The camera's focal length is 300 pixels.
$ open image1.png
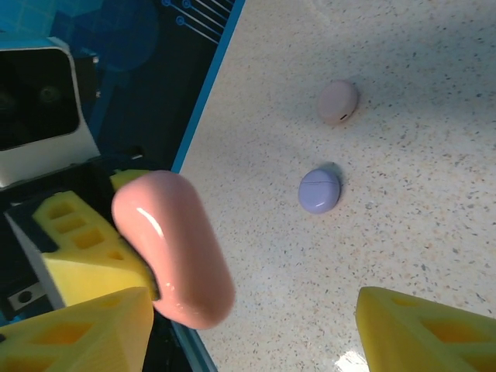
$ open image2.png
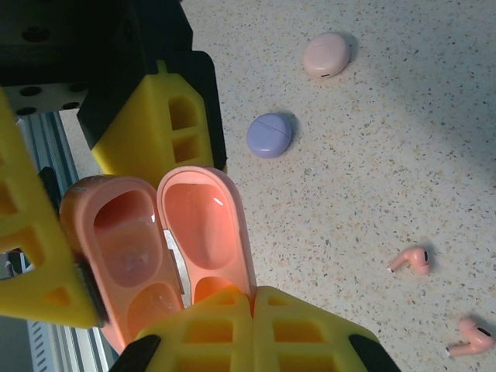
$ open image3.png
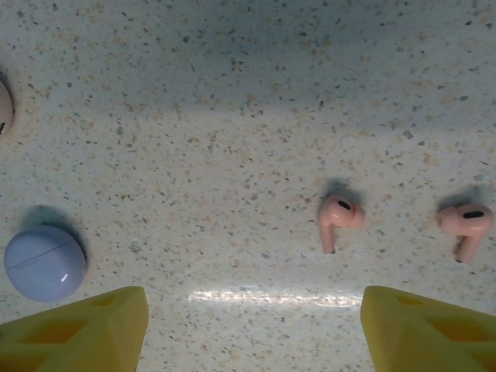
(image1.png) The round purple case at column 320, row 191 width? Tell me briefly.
The round purple case at column 320, row 191: about 46 mm.
